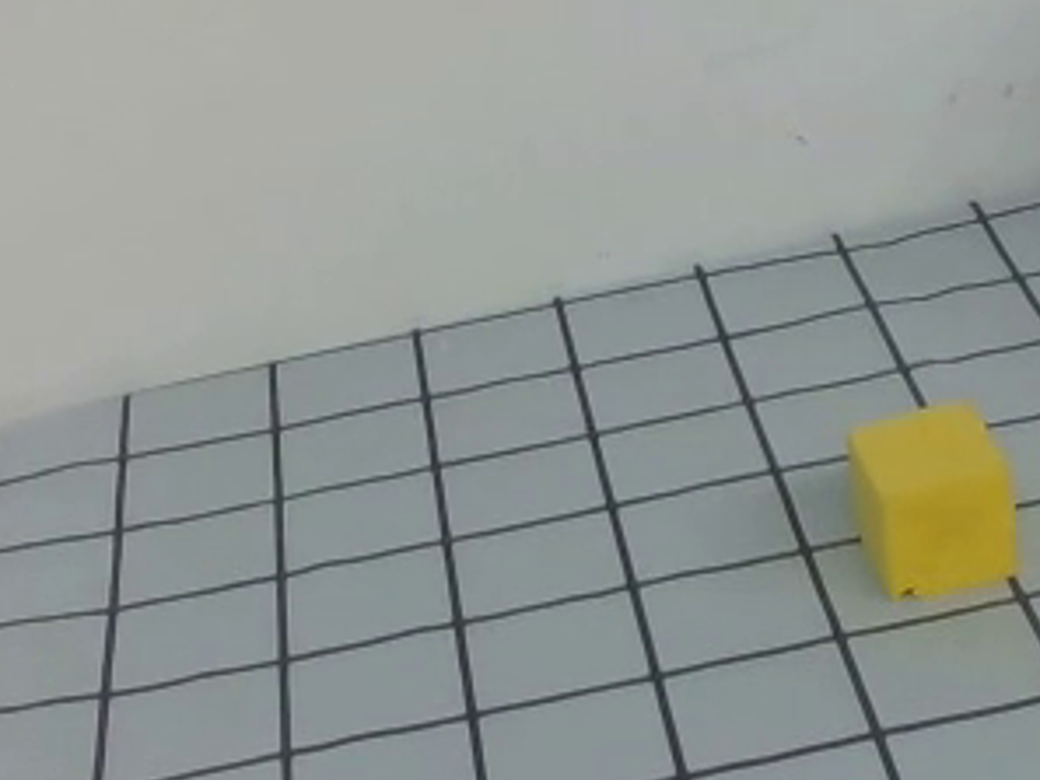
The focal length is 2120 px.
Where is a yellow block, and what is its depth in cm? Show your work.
Position in the image: (936, 508)
Opposite edges: (918, 410), (948, 589)
Size in pixels = sqrt((948 - 918)^2 + (589 - 410)^2) = 181 px
True size: about 4.7 cm
Depth = focal length * true size / size in pixels = 2120 * 4.7 / 181 = 55.0 cm
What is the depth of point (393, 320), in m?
0.697
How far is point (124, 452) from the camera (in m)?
0.661
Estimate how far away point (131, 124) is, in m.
0.640
